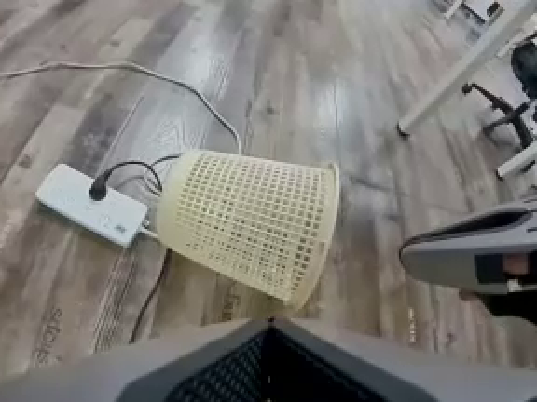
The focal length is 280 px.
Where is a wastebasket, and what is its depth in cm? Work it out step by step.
Pixel: (247, 220)
Edge pixels: (163, 187), (331, 243)
Apparent span = √((331 − 163)² + (243 − 187)²) = 177 px
True span ≈ 26.1 cm
Distance from the camera = focal length × true span ÷ apparent span = 280 × 26.1 ÷ 177 = 41.3 cm
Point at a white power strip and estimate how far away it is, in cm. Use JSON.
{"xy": [86, 203], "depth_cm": 49.4}
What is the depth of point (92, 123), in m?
0.61
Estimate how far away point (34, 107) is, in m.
0.57
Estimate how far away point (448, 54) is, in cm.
195.9
